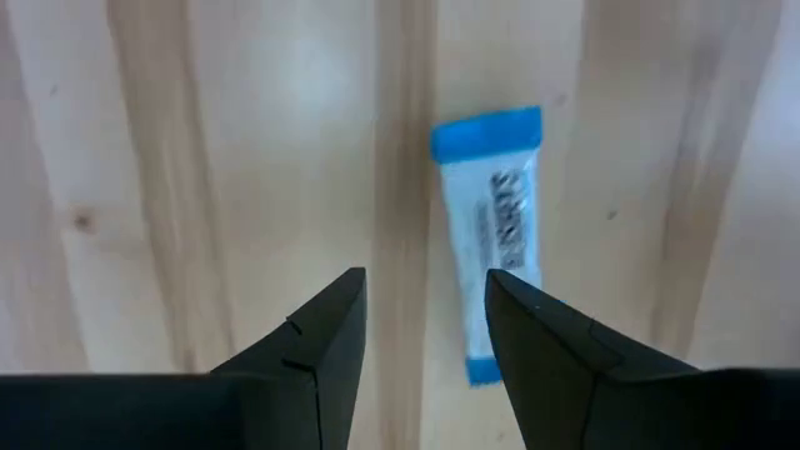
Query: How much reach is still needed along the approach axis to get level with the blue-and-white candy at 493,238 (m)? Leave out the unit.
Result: 0.021
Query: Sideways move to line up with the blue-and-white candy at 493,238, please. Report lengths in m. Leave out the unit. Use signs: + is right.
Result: 0.019
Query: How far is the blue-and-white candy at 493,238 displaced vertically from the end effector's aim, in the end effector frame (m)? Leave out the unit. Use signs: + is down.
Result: -0.007
